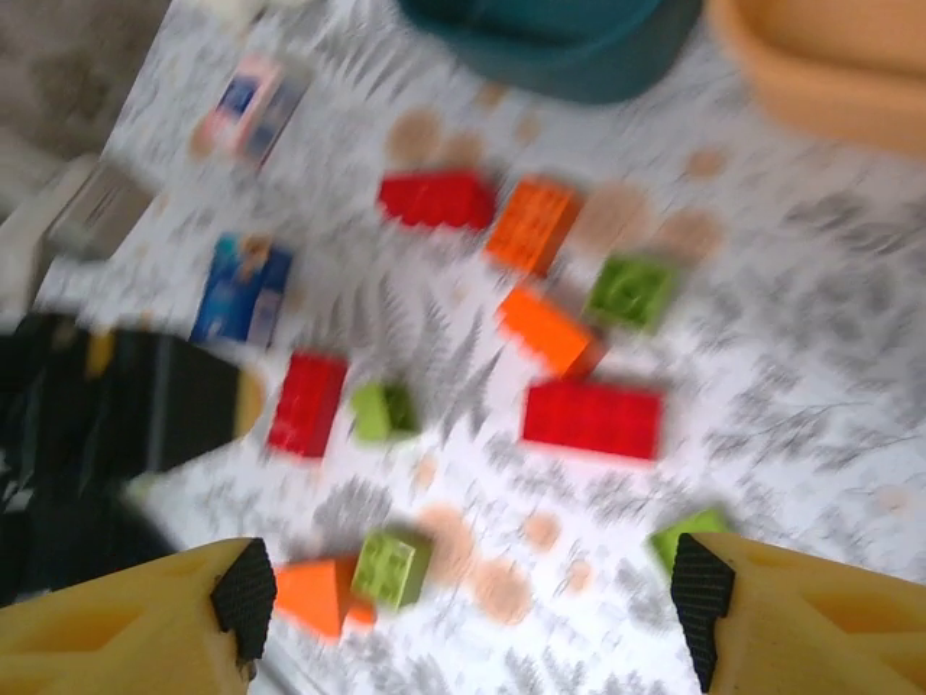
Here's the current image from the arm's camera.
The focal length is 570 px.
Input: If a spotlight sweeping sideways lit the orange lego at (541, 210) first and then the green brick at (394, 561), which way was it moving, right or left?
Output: Left.
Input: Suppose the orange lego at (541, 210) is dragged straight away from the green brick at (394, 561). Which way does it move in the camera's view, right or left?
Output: Right.
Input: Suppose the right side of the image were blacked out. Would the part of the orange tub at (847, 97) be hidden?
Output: Yes.
